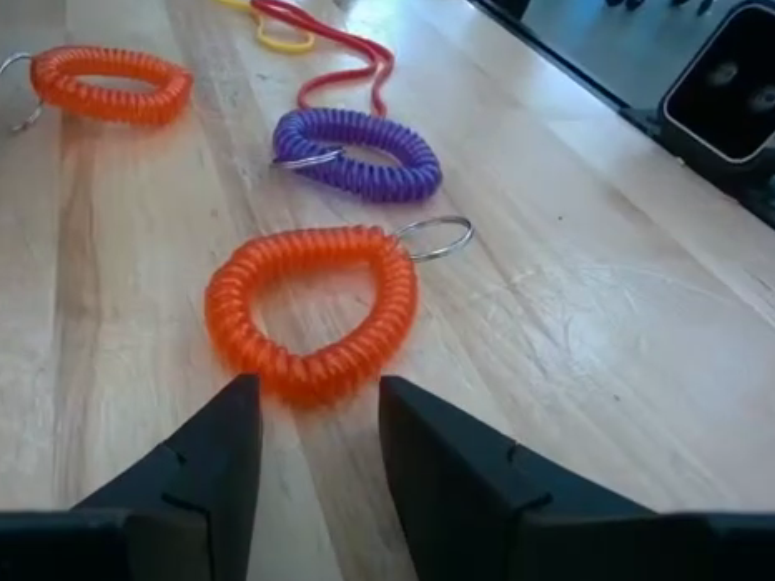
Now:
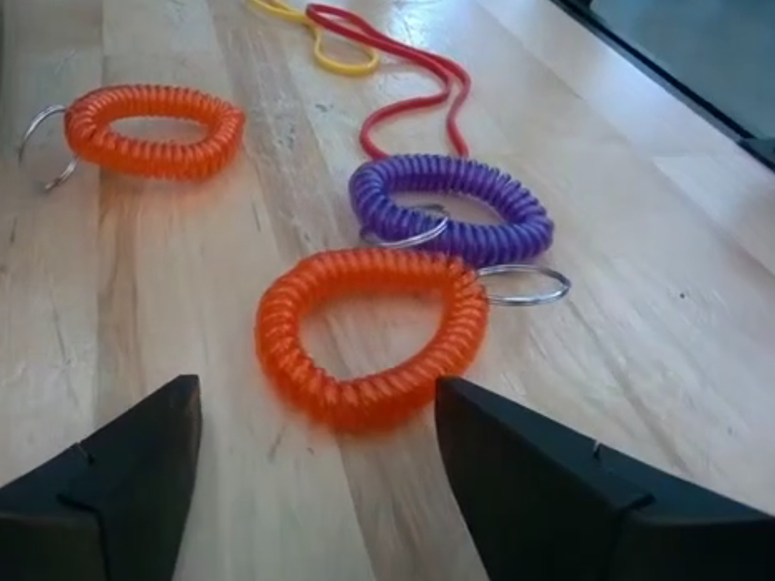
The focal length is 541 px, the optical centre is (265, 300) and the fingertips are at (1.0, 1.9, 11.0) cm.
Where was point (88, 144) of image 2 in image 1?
[52, 88]
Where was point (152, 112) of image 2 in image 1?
[109, 71]
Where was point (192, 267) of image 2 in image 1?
[143, 192]
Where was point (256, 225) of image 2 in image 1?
[201, 164]
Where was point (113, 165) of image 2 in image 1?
[74, 107]
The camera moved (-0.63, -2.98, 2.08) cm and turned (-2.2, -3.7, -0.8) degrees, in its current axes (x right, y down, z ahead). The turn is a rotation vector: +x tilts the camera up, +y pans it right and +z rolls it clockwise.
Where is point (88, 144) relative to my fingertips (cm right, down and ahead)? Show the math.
In image 1: (52, 88)
Lens distortion: small
Corrected for the turn = (52, 88) rotated by (2.2, 3.7, 0.8) degrees = (91, 66)
Disparity in y = 66 - 144 = -78 px
Pixels from centre = 66 - 300 = -234 px
Depth = (focal length * move down - pixels from centre * move ahead) / disparity = (541 * (-2.98) - (-234) * 2.08) / (-78) = (-1612.18 - (-486.72)) / (-78) = -1125.46 / (-78) = 14.4 cm
Right of the camera = (x - centre x) * depth / focal length = (88 - 265) * 14.4 / 541 = -4.7 cm
Down from the camera = (y - centre y) * depth / focal length = (144 - 300) * 14.4 / 541 = -4.2 cm
From the fingertips = (right, down, depth) - fingertips = (-4.7, -4.2, 14.4) - (1.0, 1.9, 11.0) = (-5.7, -6.1, 3.4) cm
Between the fingers? no
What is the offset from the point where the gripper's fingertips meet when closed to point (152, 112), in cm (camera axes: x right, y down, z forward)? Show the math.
In image 1: (109, 71)
Lens distortion: small
Corrected for the turn = (109, 71) rotated by (2.2, 3.7, 0.8) degrees = (147, 48)
Disparity in y = 48 - 112 = -64 px
Pixels from centre = 48 - 300 = -252 px
Depth = (focal length * move down - pixels from centre * move ahead) / disparity = (541 * (-2.98) - (-252) * 2.08) / (-64) = (-1612.18 - (-524.16)) / (-64) = -1088.02 / (-64) = 17.0 cm
Right of the camera = (x - centre x) * depth / focal length = (152 - 265) * 17.0 / 541 = -3.6 cm
Down from the camera = (y - centre y) * depth / focal length = (112 - 300) * 17.0 / 541 = -5.9 cm
From the fingertips = (right, down, depth) - fingertips = (-3.6, -5.9, 17.0) - (1.0, 1.9, 11.0) = (-4.6, -7.8, 6.0) cm
Between the fingers? no
